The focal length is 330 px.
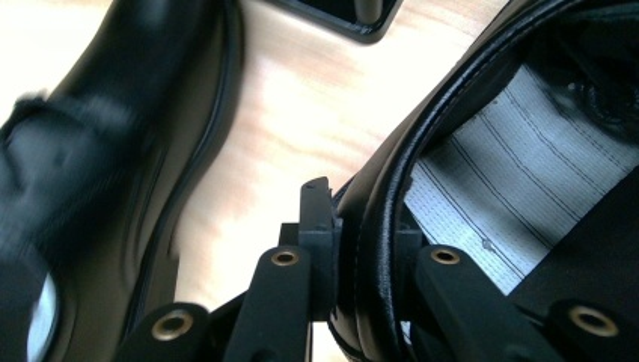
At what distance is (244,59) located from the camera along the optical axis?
0.746 ft

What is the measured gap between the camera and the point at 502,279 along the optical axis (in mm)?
179

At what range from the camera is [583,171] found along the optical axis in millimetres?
179

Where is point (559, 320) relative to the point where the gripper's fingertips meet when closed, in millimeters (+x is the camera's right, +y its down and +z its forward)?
(33, 18, -56)

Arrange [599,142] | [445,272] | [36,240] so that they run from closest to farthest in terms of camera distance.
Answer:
[445,272]
[36,240]
[599,142]

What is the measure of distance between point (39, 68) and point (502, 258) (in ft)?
1.164

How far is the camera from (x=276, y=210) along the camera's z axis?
210 mm

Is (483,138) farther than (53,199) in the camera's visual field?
Yes

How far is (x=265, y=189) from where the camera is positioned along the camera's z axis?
0.213 meters

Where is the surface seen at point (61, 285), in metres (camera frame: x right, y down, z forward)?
(-0.104, 0.042, 0.131)

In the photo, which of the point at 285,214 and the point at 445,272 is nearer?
the point at 445,272

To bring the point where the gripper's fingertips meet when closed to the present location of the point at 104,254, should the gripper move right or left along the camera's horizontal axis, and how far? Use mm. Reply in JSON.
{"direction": "left", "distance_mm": 107}

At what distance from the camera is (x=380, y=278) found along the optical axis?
0.227 ft

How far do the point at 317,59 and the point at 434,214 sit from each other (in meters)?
0.125

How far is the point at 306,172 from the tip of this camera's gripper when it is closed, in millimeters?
100

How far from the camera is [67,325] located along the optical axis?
0.443 ft

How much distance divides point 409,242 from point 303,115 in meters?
0.154

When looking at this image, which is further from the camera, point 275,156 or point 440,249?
point 275,156

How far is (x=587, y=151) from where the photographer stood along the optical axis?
0.180 m

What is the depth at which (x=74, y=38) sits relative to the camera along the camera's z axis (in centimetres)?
25.4

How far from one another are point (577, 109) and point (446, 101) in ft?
0.530

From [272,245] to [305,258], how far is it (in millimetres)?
143

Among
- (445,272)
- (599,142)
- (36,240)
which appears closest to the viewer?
(445,272)

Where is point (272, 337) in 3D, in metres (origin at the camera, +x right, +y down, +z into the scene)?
(-0.007, 0.024, 0.051)

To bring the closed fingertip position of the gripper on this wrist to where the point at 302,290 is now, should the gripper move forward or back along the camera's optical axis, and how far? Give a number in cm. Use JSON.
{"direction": "back", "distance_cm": 5.1}

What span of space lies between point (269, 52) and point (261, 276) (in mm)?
194

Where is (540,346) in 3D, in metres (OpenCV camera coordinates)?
(0.033, 0.024, 0.048)
